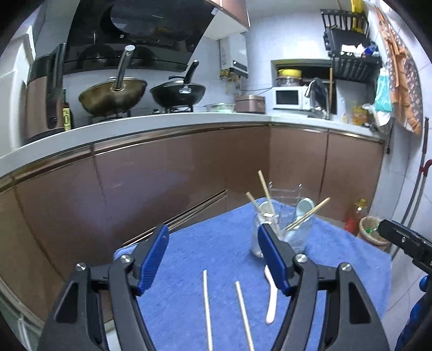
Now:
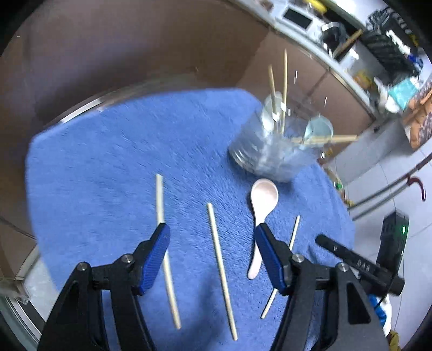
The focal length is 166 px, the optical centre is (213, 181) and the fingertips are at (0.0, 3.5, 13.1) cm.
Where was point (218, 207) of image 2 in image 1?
[243, 283]
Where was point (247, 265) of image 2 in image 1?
[265, 314]
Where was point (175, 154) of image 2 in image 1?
[213, 258]
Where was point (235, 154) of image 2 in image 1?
[253, 249]
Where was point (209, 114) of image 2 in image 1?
[235, 227]
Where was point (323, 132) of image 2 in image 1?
[308, 208]
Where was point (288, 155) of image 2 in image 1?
[287, 238]
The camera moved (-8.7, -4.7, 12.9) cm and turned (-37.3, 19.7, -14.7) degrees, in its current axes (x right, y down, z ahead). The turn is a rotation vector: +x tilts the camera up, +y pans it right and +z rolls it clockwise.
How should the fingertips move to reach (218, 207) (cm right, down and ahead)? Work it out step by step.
Same point in image 1: (243, 283)
Lens distortion: too large to triangulate
Depth: about 21.9 cm
Right of the camera = (x - centre x) * depth / focal length = (218 - 213) * 21.9 / 166 = 0.7 cm
Down from the camera = (y - centre y) * depth / focal length = (207 - 181) * 21.9 / 166 = 3.4 cm
Offset = (right, down, depth) - fingertips = (0.7, 3.4, 21.9) - (0.0, 3.5, 13.1) = (0.7, -0.1, 8.8) cm
Between the fingers? no
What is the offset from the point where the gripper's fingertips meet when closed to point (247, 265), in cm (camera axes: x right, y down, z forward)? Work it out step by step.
Same point in image 1: (265, 314)
Lens distortion: too large to triangulate
Depth: about 19.1 cm
Right of the camera: about 4.3 cm
Down from the camera: about 10.9 cm
Offset = (right, down, depth) - fingertips = (4.3, 10.9, 19.1) - (0.0, 3.5, 13.1) = (4.3, 7.4, 6.0) cm
Between the fingers? no
